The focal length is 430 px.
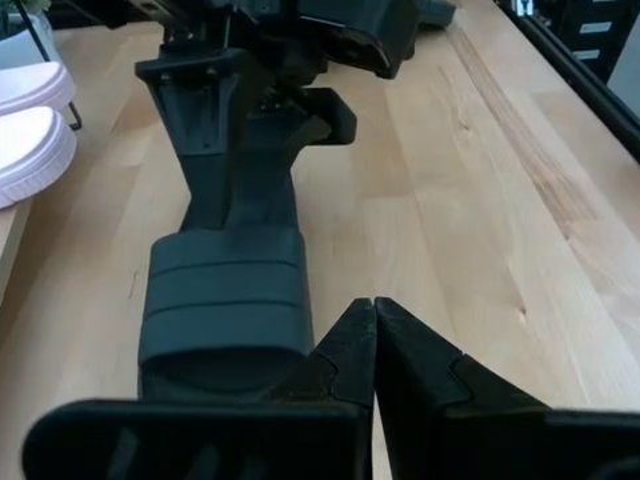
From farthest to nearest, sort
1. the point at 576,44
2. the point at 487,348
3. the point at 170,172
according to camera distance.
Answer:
the point at 576,44 > the point at 170,172 > the point at 487,348

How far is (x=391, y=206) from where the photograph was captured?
333mm

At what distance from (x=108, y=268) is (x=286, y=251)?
155 millimetres

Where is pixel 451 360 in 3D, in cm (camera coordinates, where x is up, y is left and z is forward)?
(-2.0, -2.2, 7.1)

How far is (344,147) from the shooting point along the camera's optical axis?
39.1 centimetres

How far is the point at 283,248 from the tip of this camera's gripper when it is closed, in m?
0.124

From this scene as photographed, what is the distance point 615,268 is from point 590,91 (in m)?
0.233

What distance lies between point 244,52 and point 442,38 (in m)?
0.434

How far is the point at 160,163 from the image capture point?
393 millimetres

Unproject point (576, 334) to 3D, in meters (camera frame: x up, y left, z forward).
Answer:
(-0.054, -0.149, 0.246)

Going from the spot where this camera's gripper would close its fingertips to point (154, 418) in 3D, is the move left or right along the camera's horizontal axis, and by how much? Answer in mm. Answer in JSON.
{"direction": "left", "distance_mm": 24}

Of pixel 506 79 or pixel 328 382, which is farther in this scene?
pixel 506 79

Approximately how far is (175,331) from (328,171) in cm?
20.6

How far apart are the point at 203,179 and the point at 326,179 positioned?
167mm

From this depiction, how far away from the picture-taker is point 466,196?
0.336 metres

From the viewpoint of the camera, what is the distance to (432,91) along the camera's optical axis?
0.452 metres

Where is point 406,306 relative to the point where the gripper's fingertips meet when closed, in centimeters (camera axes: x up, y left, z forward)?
(-2.1, -4.3, 15.9)

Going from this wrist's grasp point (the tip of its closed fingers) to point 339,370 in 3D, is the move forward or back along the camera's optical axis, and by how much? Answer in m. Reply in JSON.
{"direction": "back", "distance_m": 0.041}

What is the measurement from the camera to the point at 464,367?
2.70 inches

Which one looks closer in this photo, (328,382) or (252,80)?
(328,382)

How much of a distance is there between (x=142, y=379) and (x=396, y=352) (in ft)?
0.567

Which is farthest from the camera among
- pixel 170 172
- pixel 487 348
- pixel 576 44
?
pixel 576 44

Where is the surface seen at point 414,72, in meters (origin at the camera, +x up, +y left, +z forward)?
(0.187, -0.105, 0.483)

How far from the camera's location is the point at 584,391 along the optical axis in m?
0.223

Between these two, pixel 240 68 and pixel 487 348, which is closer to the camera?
pixel 240 68

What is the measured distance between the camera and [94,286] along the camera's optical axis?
0.974 ft

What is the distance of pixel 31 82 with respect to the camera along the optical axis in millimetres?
359
